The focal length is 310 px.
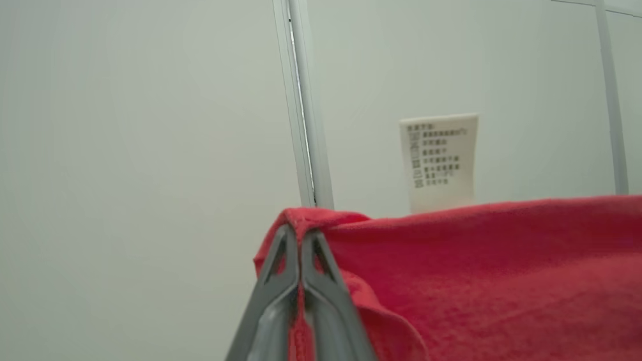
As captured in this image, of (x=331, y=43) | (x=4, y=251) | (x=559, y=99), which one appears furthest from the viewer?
(x=559, y=99)

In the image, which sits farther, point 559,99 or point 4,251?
point 559,99

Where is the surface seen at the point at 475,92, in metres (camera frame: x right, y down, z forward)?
(0.399, -0.225, 0.840)

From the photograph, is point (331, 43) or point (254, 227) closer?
point (254, 227)

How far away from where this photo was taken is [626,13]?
41.73 inches

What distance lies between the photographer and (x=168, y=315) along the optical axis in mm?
547

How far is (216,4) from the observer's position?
0.65 m

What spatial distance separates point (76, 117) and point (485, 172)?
0.91m

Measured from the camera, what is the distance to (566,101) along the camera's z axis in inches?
37.67

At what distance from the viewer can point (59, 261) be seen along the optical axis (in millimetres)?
492

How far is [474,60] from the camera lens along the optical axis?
0.84 meters

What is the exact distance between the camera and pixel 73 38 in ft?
1.78

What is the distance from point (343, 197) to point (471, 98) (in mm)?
437

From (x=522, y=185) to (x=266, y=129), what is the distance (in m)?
0.72

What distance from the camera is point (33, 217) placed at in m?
0.49

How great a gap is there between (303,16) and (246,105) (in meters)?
0.23

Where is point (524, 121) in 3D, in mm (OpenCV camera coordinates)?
(562, -164, 893)

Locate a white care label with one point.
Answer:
(438,159)
